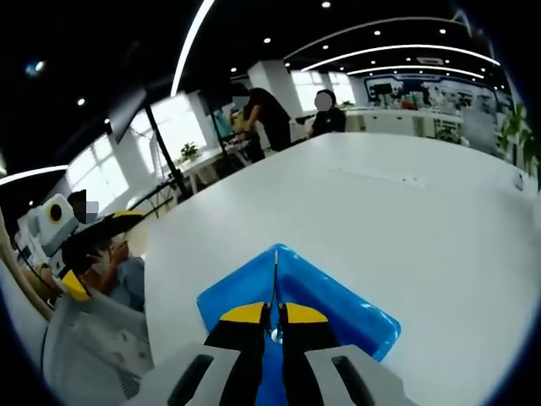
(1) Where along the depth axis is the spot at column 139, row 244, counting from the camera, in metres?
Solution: ~2.407 m.
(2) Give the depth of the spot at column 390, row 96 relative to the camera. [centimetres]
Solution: ~313.2 cm.
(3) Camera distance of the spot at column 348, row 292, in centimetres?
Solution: ~13.1 cm.
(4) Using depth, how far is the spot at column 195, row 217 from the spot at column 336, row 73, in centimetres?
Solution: ~650.3 cm.
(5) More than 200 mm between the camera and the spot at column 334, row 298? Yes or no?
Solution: No.
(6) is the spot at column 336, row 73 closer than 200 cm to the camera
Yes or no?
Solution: No.
